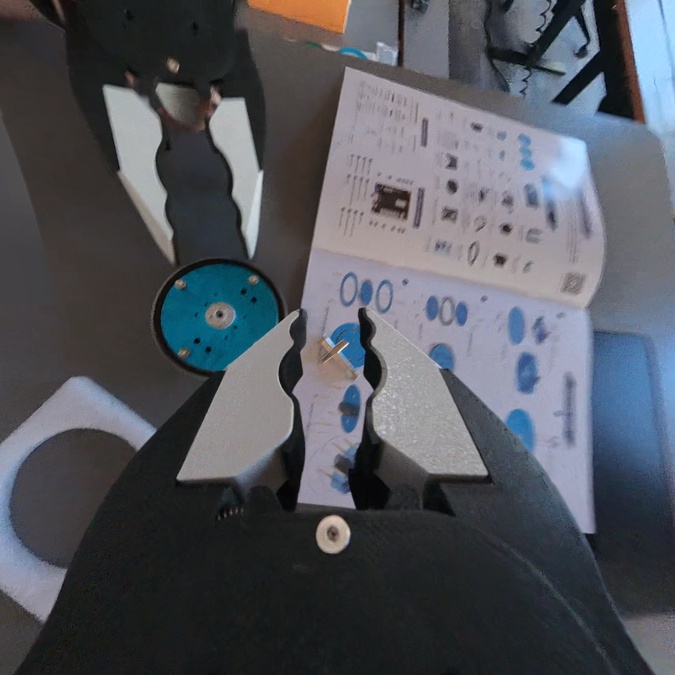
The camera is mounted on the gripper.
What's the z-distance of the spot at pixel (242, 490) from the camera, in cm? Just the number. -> 6.3
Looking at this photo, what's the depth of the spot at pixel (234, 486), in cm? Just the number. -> 6.3
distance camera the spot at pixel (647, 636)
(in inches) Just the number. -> 9.7
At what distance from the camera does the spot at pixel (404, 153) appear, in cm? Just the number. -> 27.5
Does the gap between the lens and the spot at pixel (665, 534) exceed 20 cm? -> Yes
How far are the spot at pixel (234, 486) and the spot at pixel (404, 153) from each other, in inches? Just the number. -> 12.3
